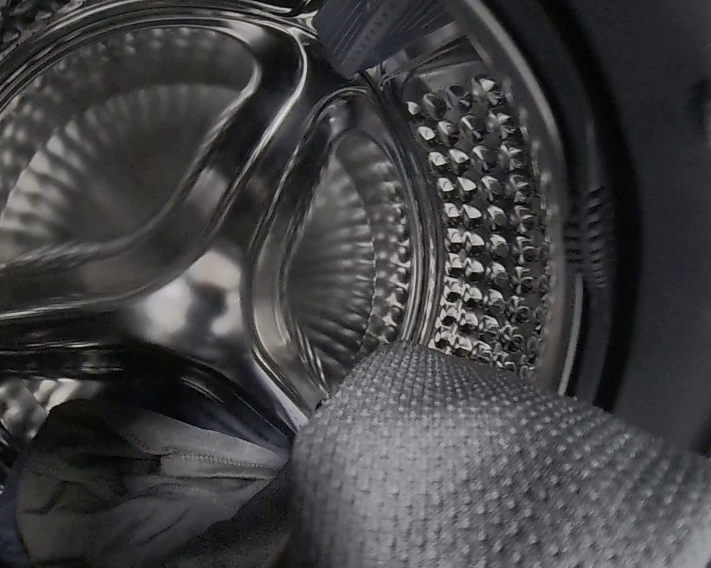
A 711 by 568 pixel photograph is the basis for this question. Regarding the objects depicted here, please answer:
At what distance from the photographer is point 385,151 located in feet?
1.101

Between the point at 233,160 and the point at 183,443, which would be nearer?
the point at 183,443

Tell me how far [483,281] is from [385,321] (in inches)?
5.19

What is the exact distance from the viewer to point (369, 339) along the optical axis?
37.7 cm

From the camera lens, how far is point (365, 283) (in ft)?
1.234

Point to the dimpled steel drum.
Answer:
(114, 151)

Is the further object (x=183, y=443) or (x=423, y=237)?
(x=423, y=237)

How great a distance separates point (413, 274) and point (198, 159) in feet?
0.829

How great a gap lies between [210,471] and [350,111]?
1.036 ft

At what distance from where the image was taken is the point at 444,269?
349 millimetres

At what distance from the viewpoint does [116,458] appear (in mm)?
142

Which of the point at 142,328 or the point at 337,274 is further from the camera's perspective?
the point at 337,274

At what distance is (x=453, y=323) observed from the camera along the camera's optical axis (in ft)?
1.133

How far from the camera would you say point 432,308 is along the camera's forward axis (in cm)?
37.1

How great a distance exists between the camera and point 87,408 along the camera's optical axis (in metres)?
0.150

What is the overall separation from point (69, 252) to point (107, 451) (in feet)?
0.484

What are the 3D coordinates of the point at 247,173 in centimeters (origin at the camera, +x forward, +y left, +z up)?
(24.9, 8.5, 8.7)

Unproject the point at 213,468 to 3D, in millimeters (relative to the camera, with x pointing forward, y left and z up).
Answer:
(160, 81, -102)
